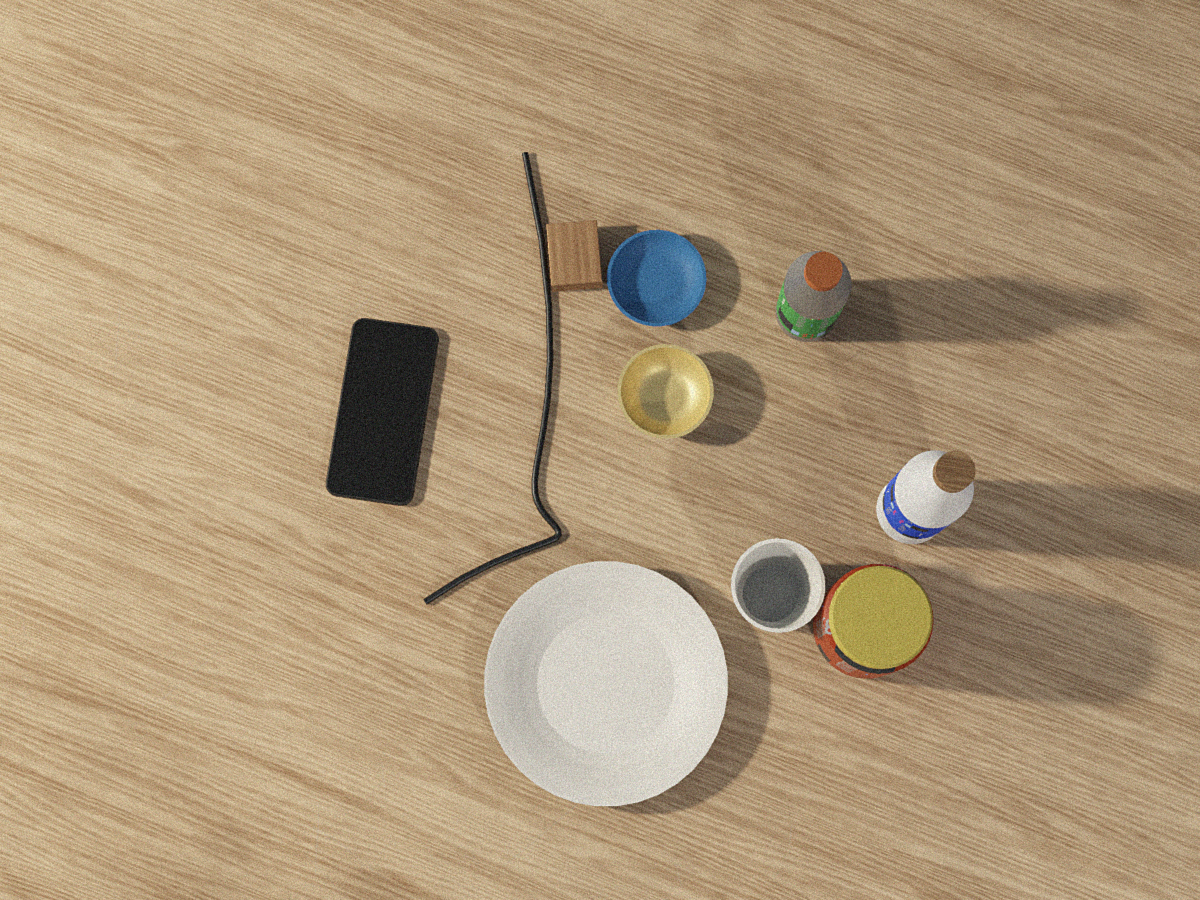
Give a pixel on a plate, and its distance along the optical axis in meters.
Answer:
[605, 683], 1.714 meters

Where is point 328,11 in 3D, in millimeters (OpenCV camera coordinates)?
(-245, -396, 1815)

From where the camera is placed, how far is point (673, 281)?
1769mm

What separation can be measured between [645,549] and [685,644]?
0.09 m

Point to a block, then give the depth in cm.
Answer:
[574,255], 175.3 cm

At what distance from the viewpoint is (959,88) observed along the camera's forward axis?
1.80 meters

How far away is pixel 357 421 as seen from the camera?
68.79 inches

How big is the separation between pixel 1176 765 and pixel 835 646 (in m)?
0.33

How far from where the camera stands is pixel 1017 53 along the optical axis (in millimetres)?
1804

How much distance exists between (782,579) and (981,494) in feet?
0.62

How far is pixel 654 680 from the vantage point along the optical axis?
171.4 cm

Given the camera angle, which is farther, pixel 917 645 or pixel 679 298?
pixel 679 298

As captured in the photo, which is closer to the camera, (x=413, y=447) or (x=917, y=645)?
(x=917, y=645)

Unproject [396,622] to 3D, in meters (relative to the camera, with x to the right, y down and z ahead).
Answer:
(-0.175, 0.148, 1.728)

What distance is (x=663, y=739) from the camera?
5.586 feet

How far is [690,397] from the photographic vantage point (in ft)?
5.75

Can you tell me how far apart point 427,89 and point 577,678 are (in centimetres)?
54.3

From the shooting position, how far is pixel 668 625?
1.72 m
